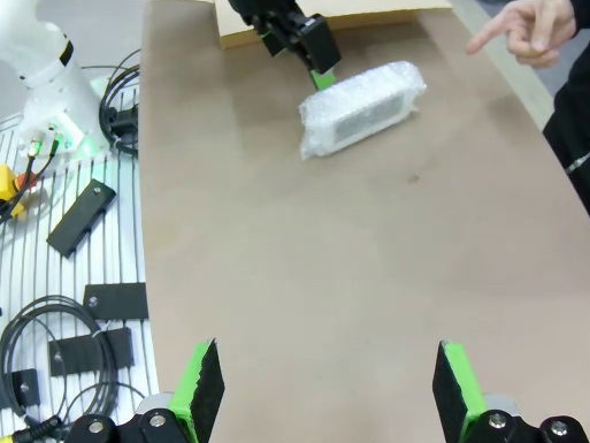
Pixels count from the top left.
1. Depth estimate for point [408, 7], please. Reply in plain English.
Roughly 0.526 m from the viewpoint.
2. Any idea how far point [160, 68] is from point [347, 295]? Reply in plain English.
Approximately 0.492 m.
3. Under 0.7 m from the camera, point [347, 295]?
Yep.
4. what depth is point [185, 170] at
Reply in plain English.
Depth: 0.552 m.
5. How far away does point [50, 4] sit from the point where this was shot? Reply in plain English.
Approximately 2.275 m.
6. Along the viewing direction, how far away is point [160, 68]? Reply in plain English.
0.659 m.
7. From the camera, how far is point [214, 334]? Reply in plain English.
About 0.447 m from the camera.
8. Now find how far point [214, 334] is from point [421, 59]. Reply in plain English.
About 0.531 m apart.
